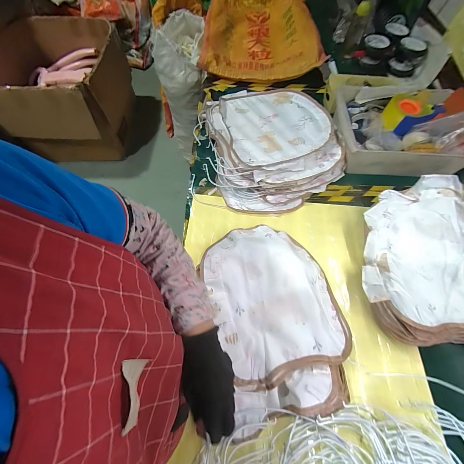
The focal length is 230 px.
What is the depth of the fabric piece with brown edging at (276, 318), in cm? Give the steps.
Edges: (231, 230), (286, 376)
True span ~ 39.5 cm
Span in pixels = sqrt((286 - 231)**2 + (376 - 230)**2) = 156 px
Depth = focal length * true span / span in pixels = 230 * 39.5 / 156 = 58.2 cm
